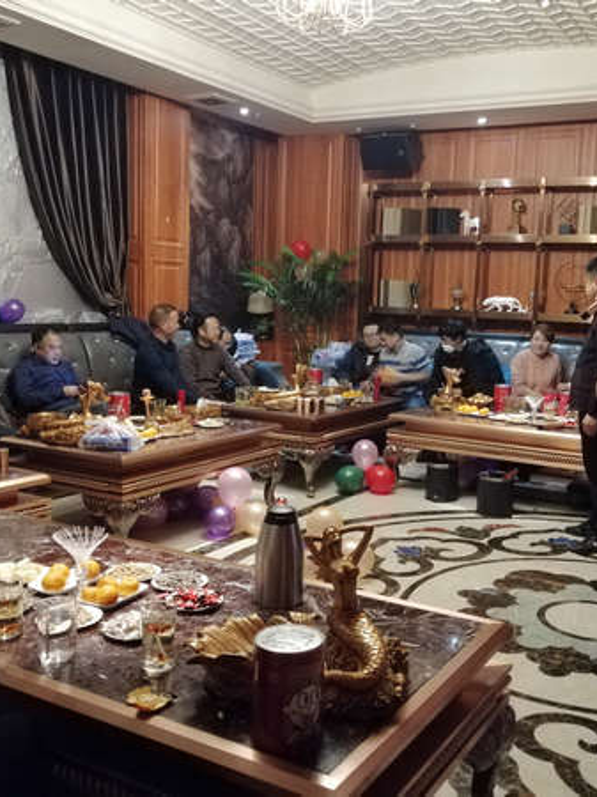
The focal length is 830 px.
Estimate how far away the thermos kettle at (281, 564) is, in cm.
236.0
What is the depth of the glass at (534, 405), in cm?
574.9
